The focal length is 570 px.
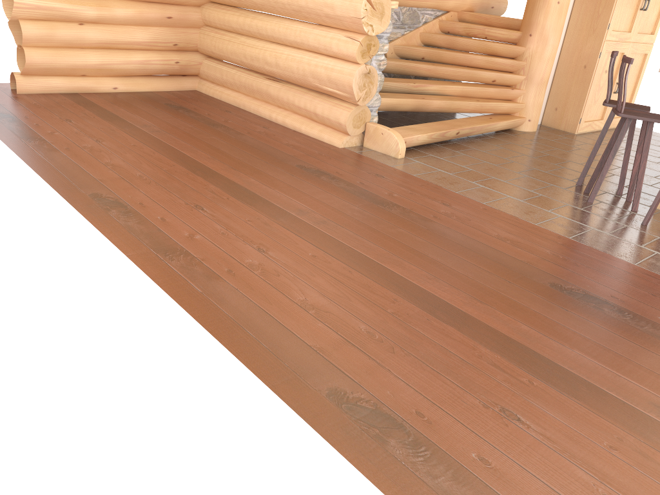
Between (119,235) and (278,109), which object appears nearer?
(119,235)

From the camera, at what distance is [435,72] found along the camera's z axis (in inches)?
304

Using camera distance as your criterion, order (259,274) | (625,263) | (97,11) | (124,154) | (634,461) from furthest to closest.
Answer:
(97,11) → (124,154) → (625,263) → (259,274) → (634,461)

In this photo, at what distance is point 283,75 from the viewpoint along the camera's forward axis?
674 centimetres

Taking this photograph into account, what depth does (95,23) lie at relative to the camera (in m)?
7.00

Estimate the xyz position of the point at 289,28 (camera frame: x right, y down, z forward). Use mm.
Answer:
(-457, -2491, 6488)

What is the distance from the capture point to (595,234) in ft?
15.3

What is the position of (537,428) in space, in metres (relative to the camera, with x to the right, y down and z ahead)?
(0.88, 0.77, 2.43)

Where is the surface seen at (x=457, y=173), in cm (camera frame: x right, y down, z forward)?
(131, -76, 584)

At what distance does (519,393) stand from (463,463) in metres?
0.59

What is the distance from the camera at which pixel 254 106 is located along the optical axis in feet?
23.6

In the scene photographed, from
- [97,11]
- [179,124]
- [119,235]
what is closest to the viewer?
[119,235]

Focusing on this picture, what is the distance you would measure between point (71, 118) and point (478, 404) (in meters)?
5.28

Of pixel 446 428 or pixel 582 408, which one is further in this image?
pixel 582 408

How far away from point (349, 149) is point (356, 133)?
204mm

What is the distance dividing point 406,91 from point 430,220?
132 inches

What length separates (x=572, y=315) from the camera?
3.37m

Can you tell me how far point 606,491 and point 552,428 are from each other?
34cm

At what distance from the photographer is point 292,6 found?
628 cm

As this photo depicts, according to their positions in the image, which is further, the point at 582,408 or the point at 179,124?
the point at 179,124

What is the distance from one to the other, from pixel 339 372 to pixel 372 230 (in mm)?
1748

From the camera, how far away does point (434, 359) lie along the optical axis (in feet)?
9.17

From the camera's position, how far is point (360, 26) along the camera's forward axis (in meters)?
5.69
